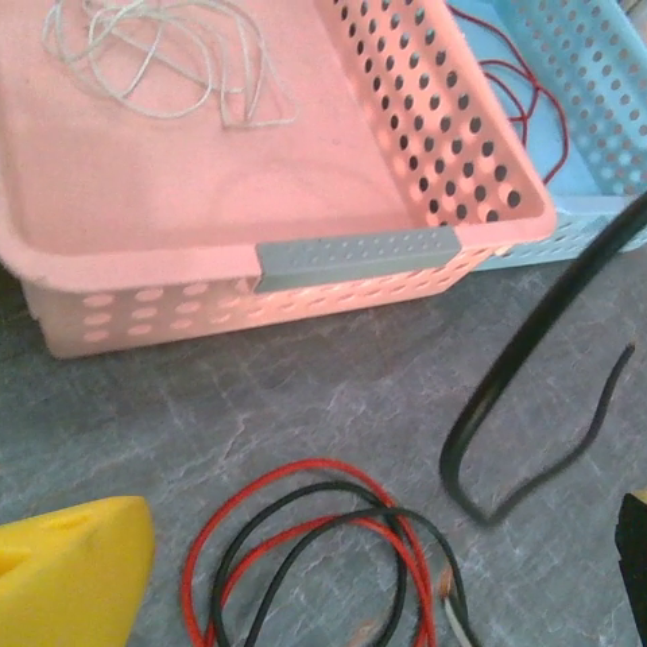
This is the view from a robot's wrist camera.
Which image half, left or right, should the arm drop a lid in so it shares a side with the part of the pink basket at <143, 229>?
Left
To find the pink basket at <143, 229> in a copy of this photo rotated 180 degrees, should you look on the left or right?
Right
